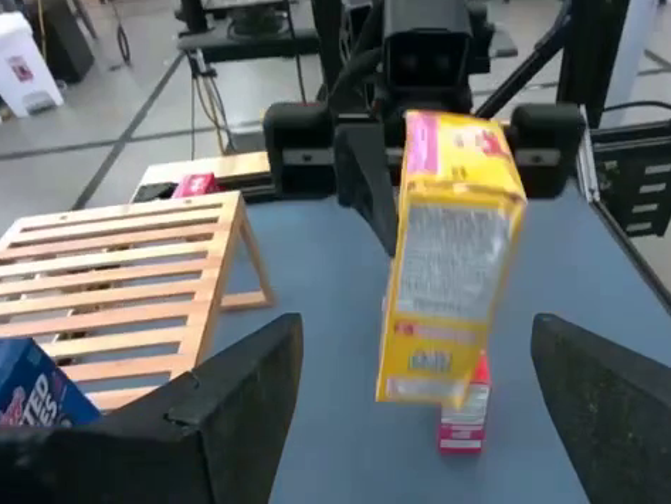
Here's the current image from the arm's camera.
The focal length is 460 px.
From the yellow cereal box near <463, 200>, is the gripper toward the left or right edge of the image?
[A] left
[B] right

[A] left

Down or up in the image: which way moves the gripper toward the yellow cereal box near <463, 200>?
[A] down
[B] up

[B] up

